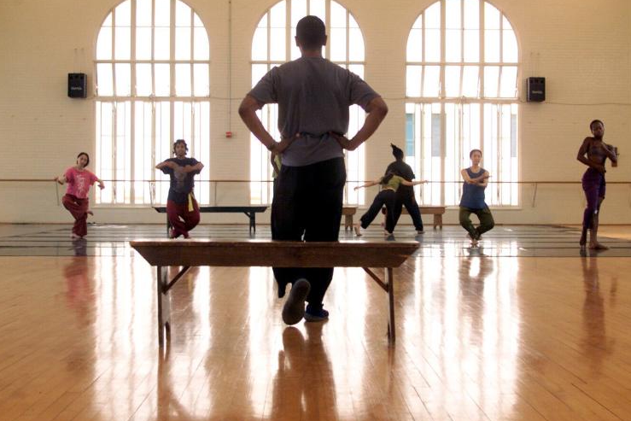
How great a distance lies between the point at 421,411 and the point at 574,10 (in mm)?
18101

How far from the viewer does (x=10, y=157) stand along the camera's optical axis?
18.8 meters

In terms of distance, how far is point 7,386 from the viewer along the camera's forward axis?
2.89 meters

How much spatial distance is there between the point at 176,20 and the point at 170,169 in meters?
9.72

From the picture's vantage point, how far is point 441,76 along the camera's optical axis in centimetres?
1893

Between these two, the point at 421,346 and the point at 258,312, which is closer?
the point at 421,346

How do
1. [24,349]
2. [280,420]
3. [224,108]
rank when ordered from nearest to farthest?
[280,420] → [24,349] → [224,108]

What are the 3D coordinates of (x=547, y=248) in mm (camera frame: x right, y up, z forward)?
(2948, -487, 10412)

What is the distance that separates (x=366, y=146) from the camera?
18.9 m

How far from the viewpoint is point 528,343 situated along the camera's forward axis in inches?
148

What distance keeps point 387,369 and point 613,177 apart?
17.2 meters

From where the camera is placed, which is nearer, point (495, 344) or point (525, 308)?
point (495, 344)

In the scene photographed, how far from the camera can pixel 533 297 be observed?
18.0 ft

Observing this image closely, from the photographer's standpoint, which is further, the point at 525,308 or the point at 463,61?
the point at 463,61

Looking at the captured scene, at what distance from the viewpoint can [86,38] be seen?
61.3 ft

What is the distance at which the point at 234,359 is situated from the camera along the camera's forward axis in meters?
3.37

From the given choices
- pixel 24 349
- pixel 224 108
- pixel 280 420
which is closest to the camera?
pixel 280 420

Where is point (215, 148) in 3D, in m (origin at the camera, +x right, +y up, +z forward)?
(-2.28, 1.42, 18.66)

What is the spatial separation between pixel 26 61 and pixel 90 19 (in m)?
1.77

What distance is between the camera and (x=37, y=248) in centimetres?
1044

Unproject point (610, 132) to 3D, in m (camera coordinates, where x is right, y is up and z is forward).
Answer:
(6.89, 1.81, 19.05)

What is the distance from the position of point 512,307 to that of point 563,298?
0.62 meters

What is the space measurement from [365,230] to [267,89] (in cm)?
1195
